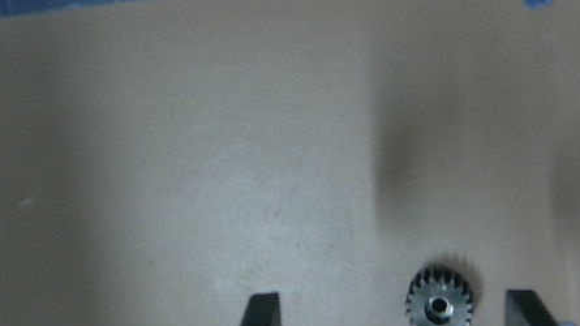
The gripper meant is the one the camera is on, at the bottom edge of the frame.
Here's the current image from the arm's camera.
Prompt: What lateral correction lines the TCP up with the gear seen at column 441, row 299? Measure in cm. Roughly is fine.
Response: Right by 2 centimetres.

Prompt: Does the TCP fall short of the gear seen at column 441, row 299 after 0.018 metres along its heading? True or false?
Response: True.

